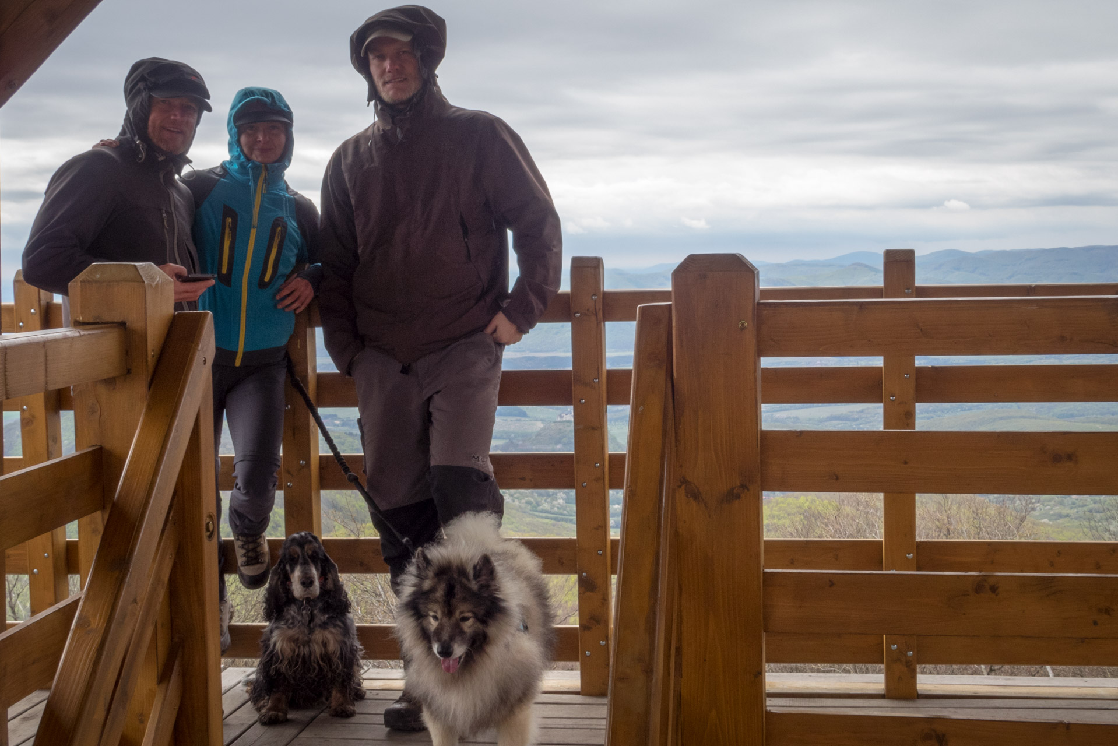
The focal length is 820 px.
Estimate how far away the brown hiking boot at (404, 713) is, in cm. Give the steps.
Opposite edges: (383, 715), (422, 715)
True size ~ 13.9 cm
Apparent size = 422 - 383 = 39 px
Depth = focal length * true size / apparent size = 820 * 13.9 / 39 = 292.3 cm
